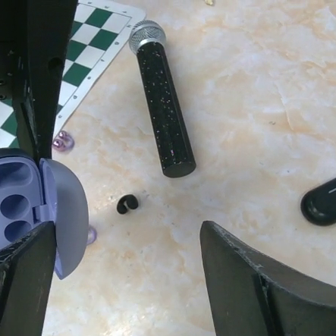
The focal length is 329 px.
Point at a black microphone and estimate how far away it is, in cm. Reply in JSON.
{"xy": [163, 98], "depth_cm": 40.2}
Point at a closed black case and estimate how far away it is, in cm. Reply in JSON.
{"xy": [335, 199], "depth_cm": 32.1}
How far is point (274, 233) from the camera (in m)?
0.344
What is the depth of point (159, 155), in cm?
38.7
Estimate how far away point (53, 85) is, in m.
0.156
